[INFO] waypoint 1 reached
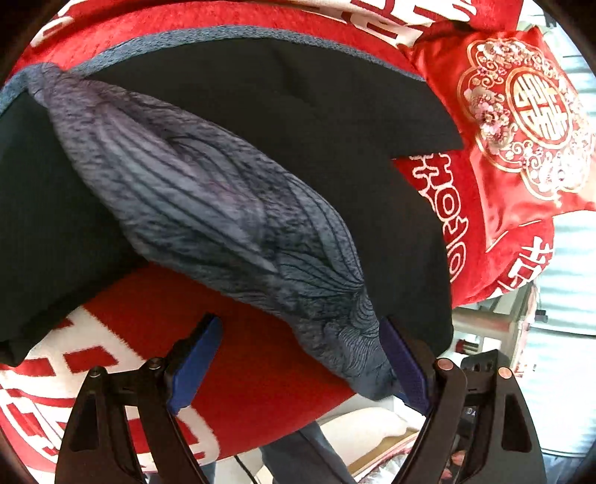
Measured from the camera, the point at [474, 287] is 12 inches away.
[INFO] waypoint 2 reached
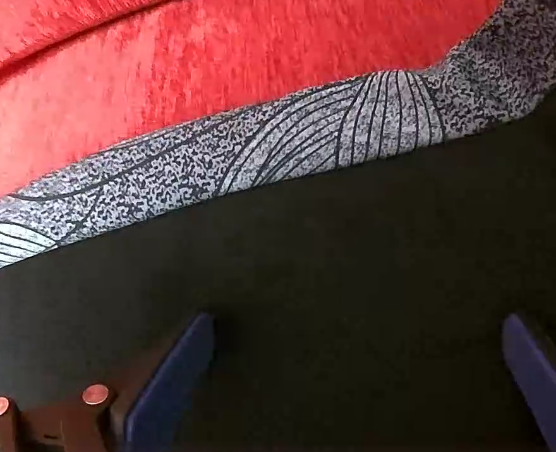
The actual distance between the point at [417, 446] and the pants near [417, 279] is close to 2 inches.
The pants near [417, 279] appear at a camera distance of 4 inches.
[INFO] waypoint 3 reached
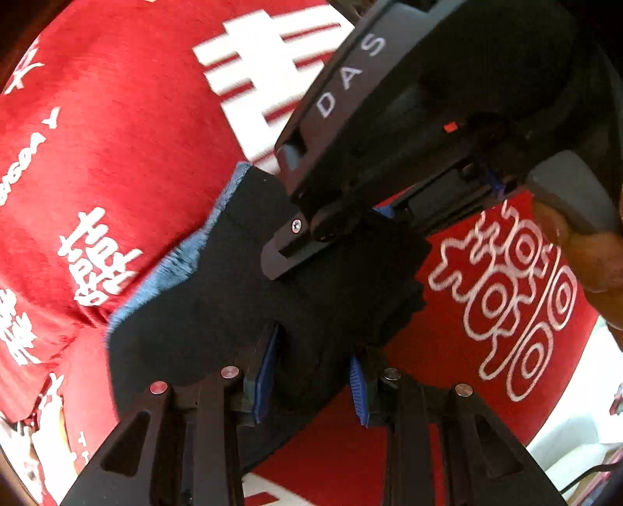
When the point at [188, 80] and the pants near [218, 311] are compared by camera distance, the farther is the point at [188, 80].
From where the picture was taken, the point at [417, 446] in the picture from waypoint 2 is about 3 inches away.
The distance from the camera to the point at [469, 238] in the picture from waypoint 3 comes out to 8 inches.
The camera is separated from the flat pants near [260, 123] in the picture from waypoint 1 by 5 inches.
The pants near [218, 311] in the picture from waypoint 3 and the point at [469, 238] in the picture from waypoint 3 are 10 inches apart.
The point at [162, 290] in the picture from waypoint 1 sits 5 inches from the camera.
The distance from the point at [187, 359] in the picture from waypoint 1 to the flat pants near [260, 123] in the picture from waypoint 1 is 5 inches.
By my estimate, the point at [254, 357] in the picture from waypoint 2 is 4 inches from the camera.
